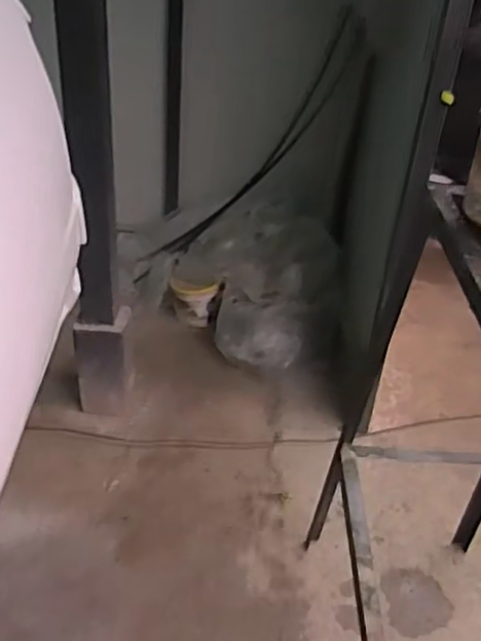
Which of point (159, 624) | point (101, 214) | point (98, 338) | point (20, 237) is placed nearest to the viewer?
point (20, 237)

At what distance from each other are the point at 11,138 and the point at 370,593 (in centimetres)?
108.0

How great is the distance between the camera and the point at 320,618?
1765 millimetres

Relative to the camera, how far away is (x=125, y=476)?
2.219m

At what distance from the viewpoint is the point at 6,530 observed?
191.1cm

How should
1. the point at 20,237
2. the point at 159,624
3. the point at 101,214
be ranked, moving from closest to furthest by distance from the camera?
1. the point at 20,237
2. the point at 159,624
3. the point at 101,214

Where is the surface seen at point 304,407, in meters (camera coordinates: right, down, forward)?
(0.246, 0.333, 2.508)

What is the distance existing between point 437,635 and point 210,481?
854mm

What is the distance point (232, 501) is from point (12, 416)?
139.6cm

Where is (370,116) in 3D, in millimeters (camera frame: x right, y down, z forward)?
(536, -828, 2762)

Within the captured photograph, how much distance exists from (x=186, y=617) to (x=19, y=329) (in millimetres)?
1186

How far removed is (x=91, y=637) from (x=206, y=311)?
1453 millimetres

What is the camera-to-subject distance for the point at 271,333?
268.3cm

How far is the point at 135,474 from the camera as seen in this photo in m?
2.230

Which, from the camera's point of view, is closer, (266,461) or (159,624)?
(159,624)

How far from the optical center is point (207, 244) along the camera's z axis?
9.514 feet

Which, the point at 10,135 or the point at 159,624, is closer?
the point at 10,135

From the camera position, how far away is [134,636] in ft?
5.703

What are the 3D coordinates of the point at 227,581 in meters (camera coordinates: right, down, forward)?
(-0.036, 0.746, 1.863)

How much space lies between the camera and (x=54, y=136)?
1150 millimetres

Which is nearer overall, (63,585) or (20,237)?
(20,237)

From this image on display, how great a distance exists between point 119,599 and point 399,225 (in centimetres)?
130.9

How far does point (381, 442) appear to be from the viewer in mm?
2406
